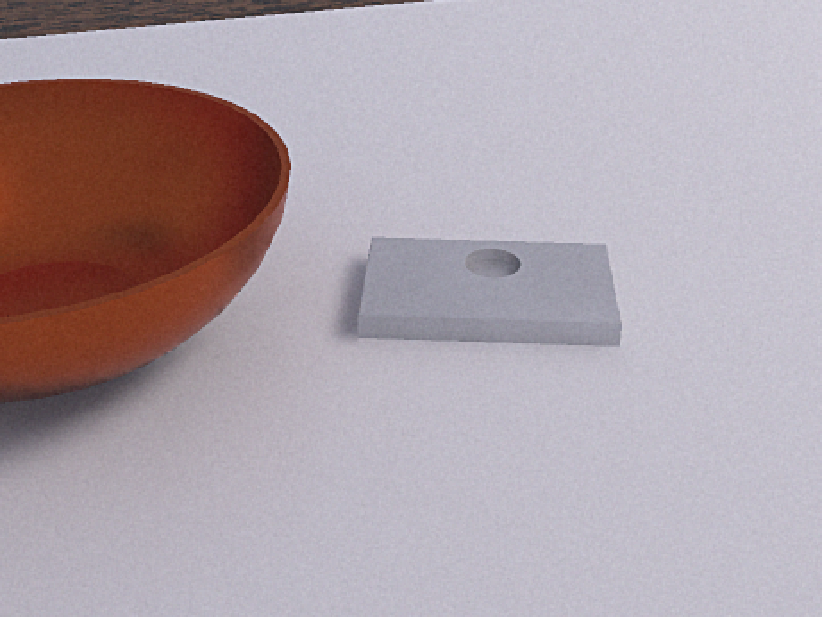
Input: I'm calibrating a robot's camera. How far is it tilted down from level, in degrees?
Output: 33
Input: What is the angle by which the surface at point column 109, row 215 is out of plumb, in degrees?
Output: 55
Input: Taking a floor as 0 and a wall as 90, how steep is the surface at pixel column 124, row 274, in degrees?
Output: 2
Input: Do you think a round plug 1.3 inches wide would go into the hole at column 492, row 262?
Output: No
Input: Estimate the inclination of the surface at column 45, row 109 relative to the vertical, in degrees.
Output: 15
